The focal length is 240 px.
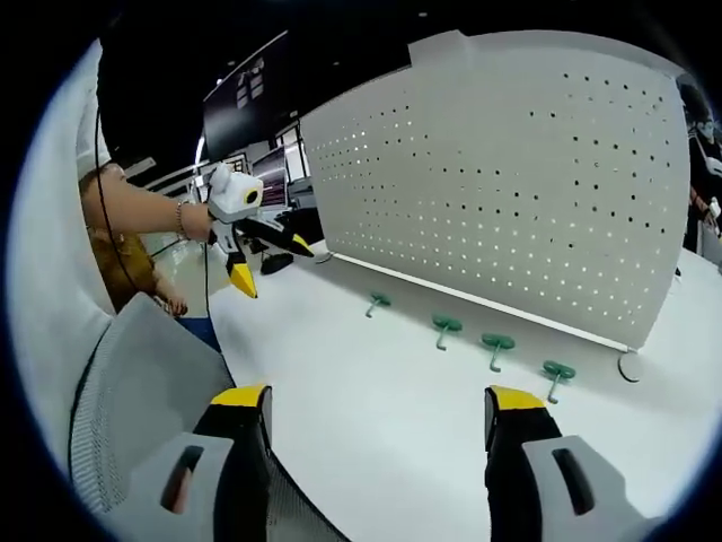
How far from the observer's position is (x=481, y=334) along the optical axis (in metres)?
0.300

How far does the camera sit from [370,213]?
17.98 inches

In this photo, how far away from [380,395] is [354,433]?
5.4cm

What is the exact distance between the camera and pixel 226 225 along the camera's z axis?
295mm

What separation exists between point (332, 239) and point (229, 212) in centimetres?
33.6

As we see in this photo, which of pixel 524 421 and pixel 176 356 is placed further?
pixel 176 356

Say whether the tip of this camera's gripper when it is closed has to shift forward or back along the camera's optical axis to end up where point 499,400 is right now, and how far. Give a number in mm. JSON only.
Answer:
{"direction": "back", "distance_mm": 48}

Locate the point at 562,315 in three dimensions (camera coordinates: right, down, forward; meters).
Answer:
(0.264, 0.053, 0.257)

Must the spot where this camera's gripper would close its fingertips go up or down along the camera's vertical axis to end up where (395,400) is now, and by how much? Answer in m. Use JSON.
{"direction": "down", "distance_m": 0.078}

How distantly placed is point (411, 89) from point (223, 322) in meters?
0.544

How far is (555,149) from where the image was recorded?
0.595 ft

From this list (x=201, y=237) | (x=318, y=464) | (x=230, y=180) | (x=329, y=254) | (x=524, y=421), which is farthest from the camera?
(x=329, y=254)

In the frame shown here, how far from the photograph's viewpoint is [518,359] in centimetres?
24.6

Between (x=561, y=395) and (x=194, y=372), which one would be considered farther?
(x=194, y=372)

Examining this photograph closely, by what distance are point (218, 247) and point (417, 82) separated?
36.5 centimetres

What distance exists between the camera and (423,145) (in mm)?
306

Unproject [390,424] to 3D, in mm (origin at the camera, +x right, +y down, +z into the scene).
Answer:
(16, 149, 210)

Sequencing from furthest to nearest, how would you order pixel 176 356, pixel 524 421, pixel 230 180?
pixel 230 180 → pixel 176 356 → pixel 524 421

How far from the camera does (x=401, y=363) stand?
11.23 inches

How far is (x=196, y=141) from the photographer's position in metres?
3.131

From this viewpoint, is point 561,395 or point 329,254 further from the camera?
point 329,254

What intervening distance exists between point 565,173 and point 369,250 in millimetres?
401

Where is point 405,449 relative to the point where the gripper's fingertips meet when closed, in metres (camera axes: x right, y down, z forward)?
(0.018, 0.107, 0.054)

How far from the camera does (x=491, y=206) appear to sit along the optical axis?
0.279 meters

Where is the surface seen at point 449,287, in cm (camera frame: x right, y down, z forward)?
(12.8, 1.6, 39.5)

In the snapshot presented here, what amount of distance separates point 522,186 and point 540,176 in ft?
0.093

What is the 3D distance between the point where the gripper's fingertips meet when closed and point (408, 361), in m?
0.168
